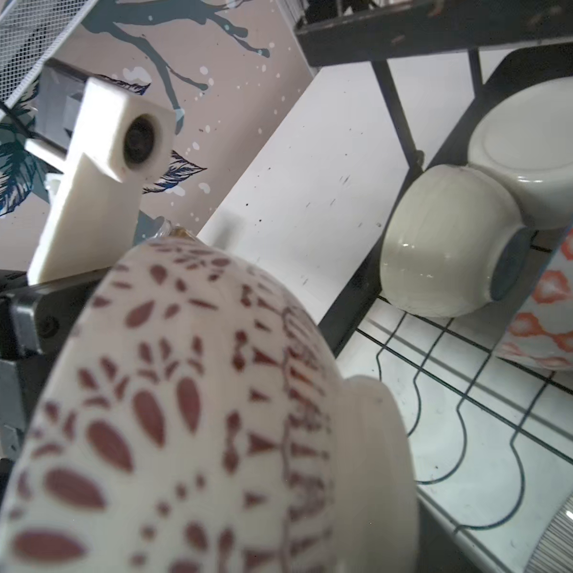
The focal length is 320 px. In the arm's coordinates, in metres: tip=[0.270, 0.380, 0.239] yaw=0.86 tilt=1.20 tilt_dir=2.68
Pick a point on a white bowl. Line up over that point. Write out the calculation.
White bowl: at (456, 247)
Spot straight below the gripper: (412, 512)
Offset right in the picture ≈ 0.086 m
Offset up in the picture ≈ 0.129 m
Picture right, in the arm's axes = (cos(yaw), sin(yaw)) = (cos(0.86), sin(0.86)) = (0.652, 0.758)
Picture up, in the arm's axes = (-sin(yaw), cos(yaw)) = (-0.758, 0.652)
Move = offset right × picture right + offset up × picture up = 0.086 × (0.652, 0.758) + 0.129 × (-0.758, 0.652) = (-0.042, 0.149) m
New position = tip + move = (0.270, 0.380) + (-0.042, 0.149) = (0.228, 0.529) m
Distance to move = √((-0.042)² + 0.149²) = 0.155 m
Lined up already (within 0.02 m)? 0.155 ≥ 0.02, so no
